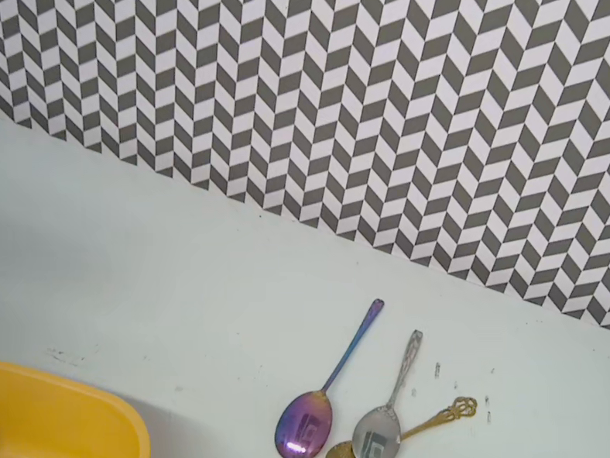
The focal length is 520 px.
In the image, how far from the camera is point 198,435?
0.40m

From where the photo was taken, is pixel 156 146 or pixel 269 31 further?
pixel 156 146

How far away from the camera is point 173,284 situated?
0.52 meters

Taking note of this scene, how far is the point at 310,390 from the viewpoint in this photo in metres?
0.43

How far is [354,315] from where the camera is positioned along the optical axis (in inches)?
21.11

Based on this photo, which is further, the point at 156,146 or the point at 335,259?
the point at 156,146

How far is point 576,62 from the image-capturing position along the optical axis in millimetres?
487

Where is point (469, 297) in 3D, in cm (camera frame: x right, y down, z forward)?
(19.8, 7.7, 59.6)

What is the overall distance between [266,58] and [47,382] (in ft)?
1.25

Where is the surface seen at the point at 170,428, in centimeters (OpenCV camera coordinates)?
(-9.6, 13.9, 39.6)

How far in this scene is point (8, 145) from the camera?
0.68 m

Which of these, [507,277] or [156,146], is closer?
[507,277]

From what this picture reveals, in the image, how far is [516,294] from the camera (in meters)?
0.61

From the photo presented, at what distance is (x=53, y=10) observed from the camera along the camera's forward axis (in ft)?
2.10

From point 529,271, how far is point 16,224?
0.56 meters

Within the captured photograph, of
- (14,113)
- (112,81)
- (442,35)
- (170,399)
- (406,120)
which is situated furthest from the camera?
(14,113)

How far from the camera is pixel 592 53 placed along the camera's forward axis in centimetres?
47.9

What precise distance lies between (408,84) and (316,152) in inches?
5.16

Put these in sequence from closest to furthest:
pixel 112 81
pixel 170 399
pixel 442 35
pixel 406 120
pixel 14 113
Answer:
pixel 170 399, pixel 442 35, pixel 406 120, pixel 112 81, pixel 14 113

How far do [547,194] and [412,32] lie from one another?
0.22m

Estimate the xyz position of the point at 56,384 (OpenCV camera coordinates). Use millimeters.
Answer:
(-146, 88, 330)

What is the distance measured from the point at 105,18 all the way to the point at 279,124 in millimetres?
223

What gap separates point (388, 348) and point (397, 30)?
0.30 m
